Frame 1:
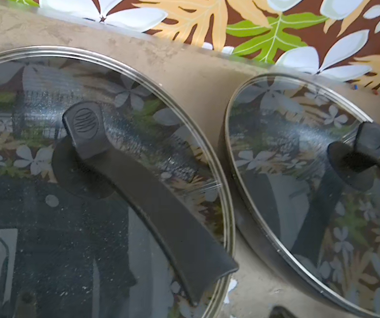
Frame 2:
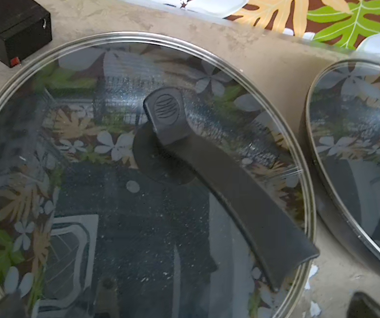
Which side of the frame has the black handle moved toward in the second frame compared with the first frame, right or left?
right

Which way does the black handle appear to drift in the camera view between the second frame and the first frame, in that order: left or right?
left

